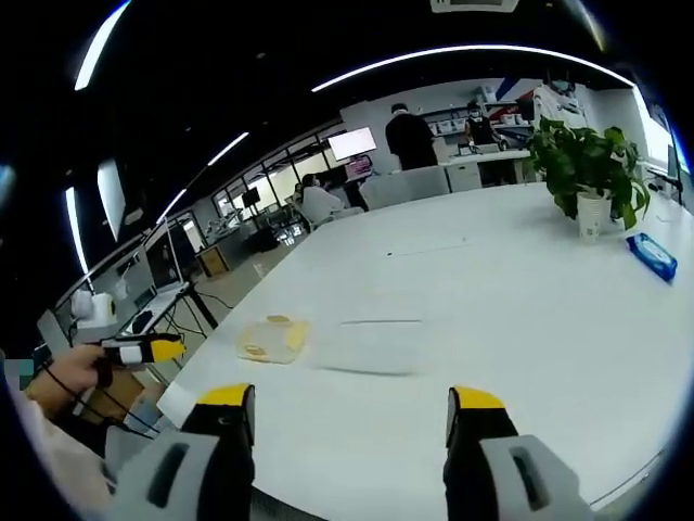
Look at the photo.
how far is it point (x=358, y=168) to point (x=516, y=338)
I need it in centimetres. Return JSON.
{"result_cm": 288}
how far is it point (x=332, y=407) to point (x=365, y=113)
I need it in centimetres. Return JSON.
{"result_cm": 483}
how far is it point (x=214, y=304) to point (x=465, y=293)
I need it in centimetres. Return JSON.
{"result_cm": 329}
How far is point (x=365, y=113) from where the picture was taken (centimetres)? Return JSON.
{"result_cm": 366}
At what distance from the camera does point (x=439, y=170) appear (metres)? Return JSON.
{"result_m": 0.98}
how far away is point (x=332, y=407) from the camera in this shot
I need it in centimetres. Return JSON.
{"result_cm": 27}
